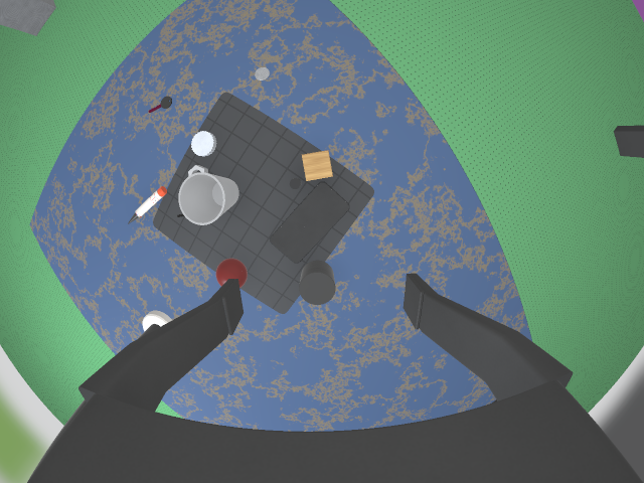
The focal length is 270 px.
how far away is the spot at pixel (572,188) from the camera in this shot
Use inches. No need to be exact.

Looks like 41 inches.

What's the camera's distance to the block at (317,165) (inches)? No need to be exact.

Roughly 15 inches.

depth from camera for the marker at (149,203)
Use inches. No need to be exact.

Maybe 17 inches.

